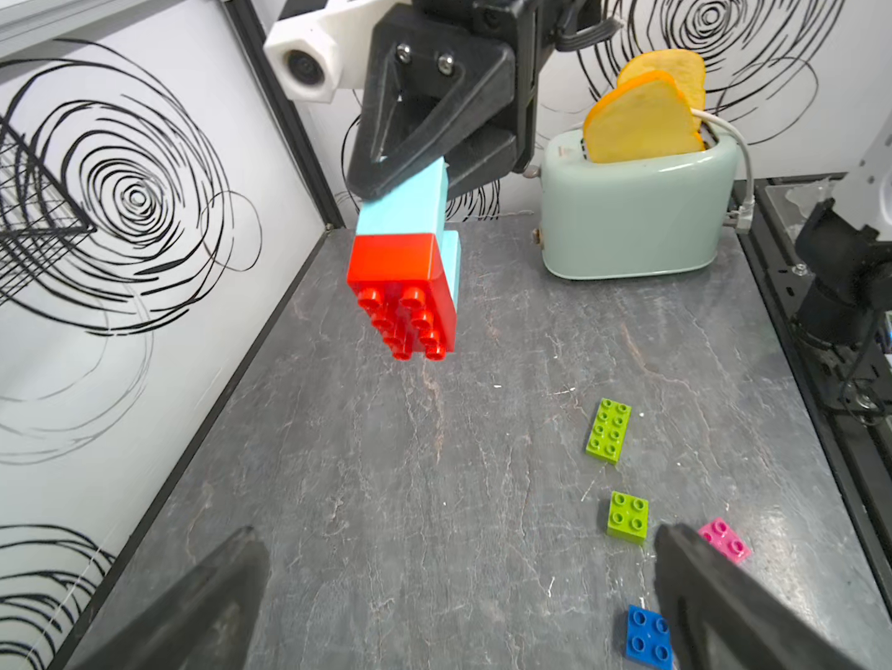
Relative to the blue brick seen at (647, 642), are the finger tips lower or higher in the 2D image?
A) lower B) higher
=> B
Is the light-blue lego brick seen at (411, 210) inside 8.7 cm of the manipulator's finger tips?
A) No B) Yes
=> A
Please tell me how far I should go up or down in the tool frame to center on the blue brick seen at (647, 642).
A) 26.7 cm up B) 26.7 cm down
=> B
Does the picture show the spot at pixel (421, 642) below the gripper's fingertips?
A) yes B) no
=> A
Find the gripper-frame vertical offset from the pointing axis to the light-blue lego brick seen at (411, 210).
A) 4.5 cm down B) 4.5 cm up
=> B
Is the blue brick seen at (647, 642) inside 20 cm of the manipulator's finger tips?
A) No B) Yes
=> A
